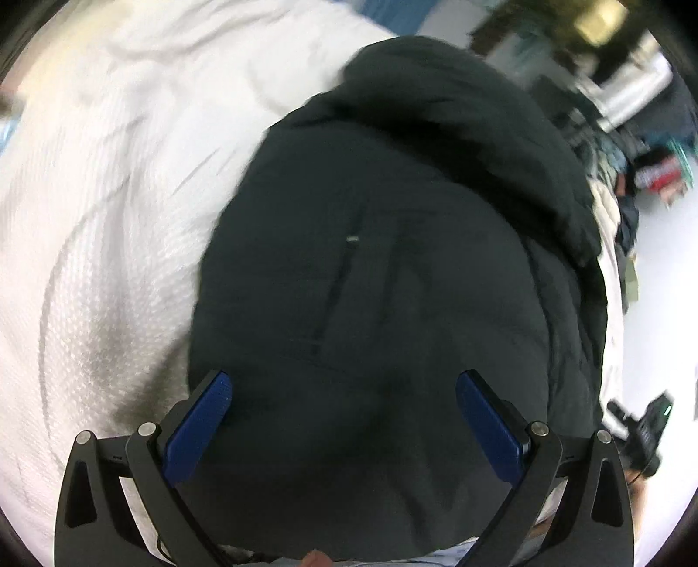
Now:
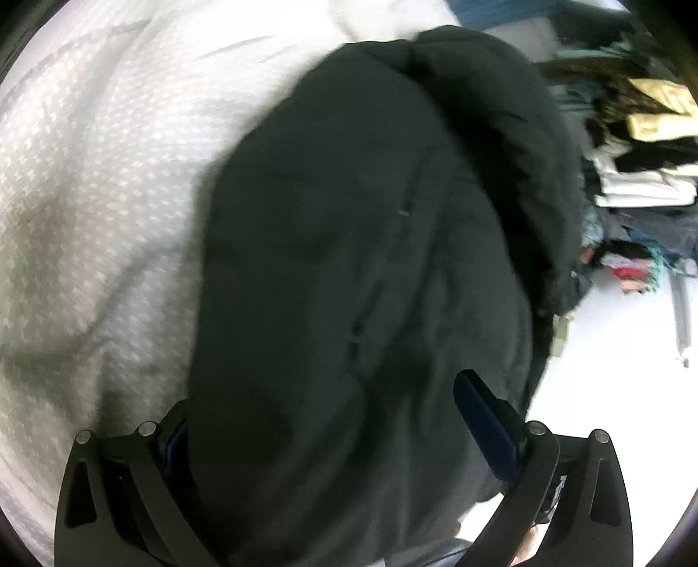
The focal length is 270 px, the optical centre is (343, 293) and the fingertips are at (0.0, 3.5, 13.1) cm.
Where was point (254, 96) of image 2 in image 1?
[221, 203]
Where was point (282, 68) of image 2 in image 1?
[235, 170]
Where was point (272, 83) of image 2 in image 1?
[230, 186]
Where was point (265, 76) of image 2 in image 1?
[225, 183]
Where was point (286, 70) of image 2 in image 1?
[238, 170]
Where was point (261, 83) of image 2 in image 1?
[223, 191]
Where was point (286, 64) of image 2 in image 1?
[237, 166]
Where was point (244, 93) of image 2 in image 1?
[214, 203]
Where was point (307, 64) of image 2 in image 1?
[252, 158]
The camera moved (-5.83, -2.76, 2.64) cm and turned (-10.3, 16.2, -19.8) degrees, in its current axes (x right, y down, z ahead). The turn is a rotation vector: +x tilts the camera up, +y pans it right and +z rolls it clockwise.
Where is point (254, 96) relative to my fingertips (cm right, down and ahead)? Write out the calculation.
Same point in image 1: (221, 203)
Lens distortion: significant, but it mostly cancels in the depth
With the camera's turn undone = (221, 203) rotated by (10.3, -16.2, 19.8) degrees = (156, 58)
Shift in x = 156 - 254 = -98 px
Pixels from centre = 156 - 343 = -187 px
Depth = (focal length · move right - pixels from centre · move ahead) / shift = (270 · (-5.83) - (-187) · 2.64) / (-98) = (-1574.1 - (-493.68)) / (-98) = -1080.42 / (-98) = 11.0 cm
Right of the camera ≈ -4.8 cm
Down from the camera ≈ -10.5 cm
Offset = (right, down, depth) - fingertips = (-4.8, -10.5, 11.0) - (0.0, 3.5, 13.1) = (-4.8, -14.0, -2.1) cm
Between the fingers? no
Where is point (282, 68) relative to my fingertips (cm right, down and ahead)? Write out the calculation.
Same point in image 1: (235, 170)
Lens distortion: significant, but it mostly cancels in the depth
With the camera's turn undone = (235, 170) rotated by (10.3, -16.2, 19.8) degrees = (188, 24)
Shift in x = 188 - 282 = -94 px
Pixels from centre = 188 - 343 = -155 px
Depth = (focal length · move right - pixels from centre · move ahead) / shift = (270 · (-5.83) - (-155) · 2.64) / (-94) = (-1574.1 - (-409.2)) / (-94) = -1164.9 / (-94) = 12.4 cm
Right of the camera ≈ -3.8 cm
Down from the camera ≈ -14.3 cm
Offset = (right, down, depth) - fingertips = (-3.8, -14.3, 12.4) - (0.0, 3.5, 13.1) = (-3.8, -17.8, -0.7) cm
Between the fingers? no
